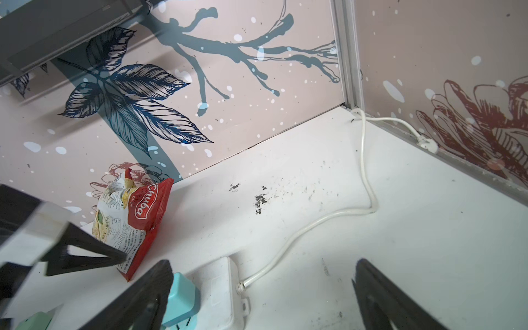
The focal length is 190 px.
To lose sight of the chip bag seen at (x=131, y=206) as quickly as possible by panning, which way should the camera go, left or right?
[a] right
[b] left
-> [a]
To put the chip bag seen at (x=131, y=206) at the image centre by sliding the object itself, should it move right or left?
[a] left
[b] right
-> [b]
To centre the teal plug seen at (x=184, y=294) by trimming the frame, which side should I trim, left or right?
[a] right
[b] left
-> [a]
